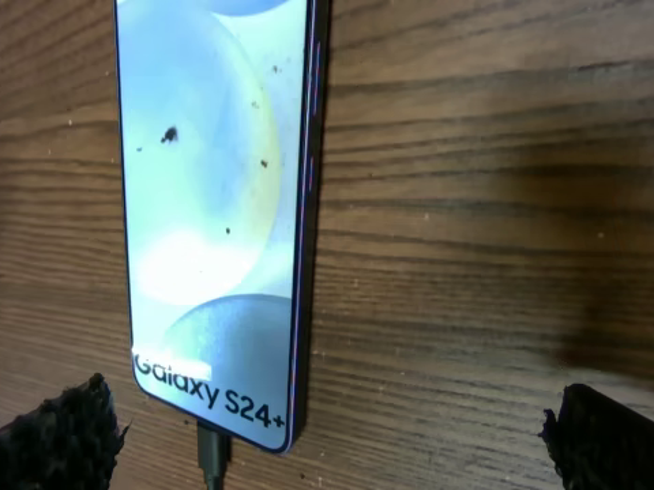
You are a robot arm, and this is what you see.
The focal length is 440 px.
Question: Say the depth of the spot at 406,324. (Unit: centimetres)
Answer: 12.6 centimetres

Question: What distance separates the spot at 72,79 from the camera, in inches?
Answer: 6.7 inches

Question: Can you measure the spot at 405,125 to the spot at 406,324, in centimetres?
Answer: 5.5 centimetres

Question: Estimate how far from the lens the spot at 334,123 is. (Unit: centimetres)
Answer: 12.4 centimetres

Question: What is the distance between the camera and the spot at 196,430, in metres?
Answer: 0.169 metres

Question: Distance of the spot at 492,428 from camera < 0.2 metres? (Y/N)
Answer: Y

